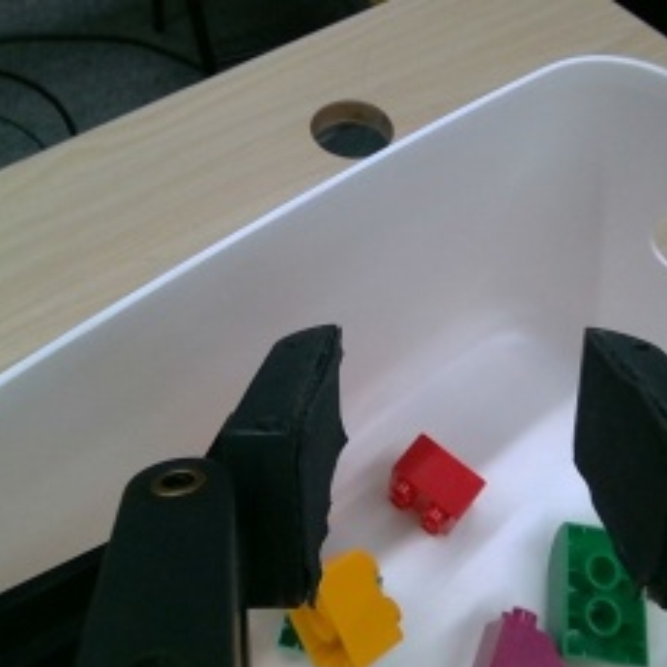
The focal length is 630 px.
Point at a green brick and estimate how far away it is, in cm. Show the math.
Pixel: (595, 607)
Endpoints: (597, 529), (597, 659)
Size in pixels = 659 - 529 = 130 px
Actual size: about 4.6 cm
Depth = focal length * actual size / size in pixels = 630 * 4.6 / 130 = 22.3 cm
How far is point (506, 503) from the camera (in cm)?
27.0
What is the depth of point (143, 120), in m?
0.36
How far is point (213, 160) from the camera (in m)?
0.35
